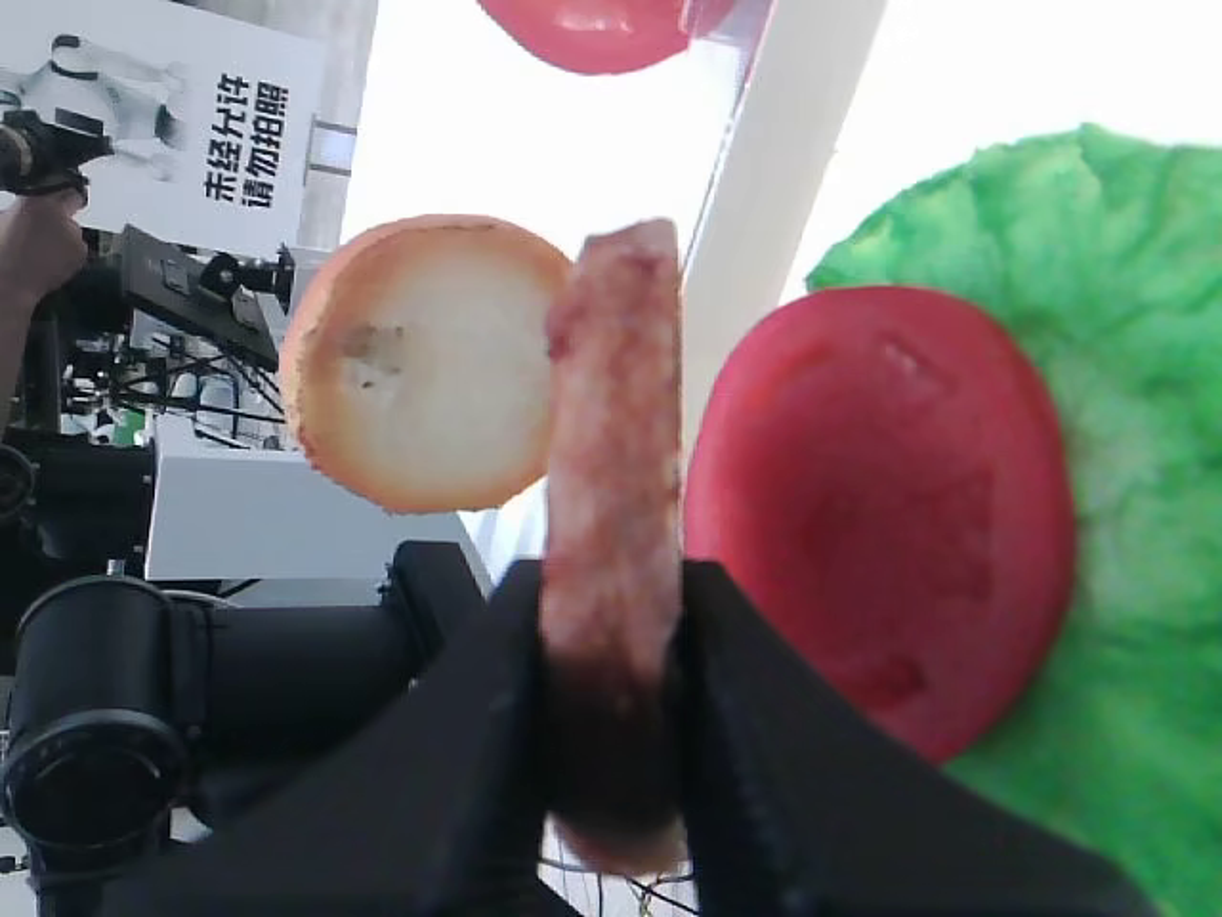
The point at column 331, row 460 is 88 mm above the table.
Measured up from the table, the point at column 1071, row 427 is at 23 mm.
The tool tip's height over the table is 88 mm.
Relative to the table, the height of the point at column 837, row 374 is 34 mm.
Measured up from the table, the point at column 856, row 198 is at 0 mm.
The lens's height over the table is 147 mm.
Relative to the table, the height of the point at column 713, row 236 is 21 mm.
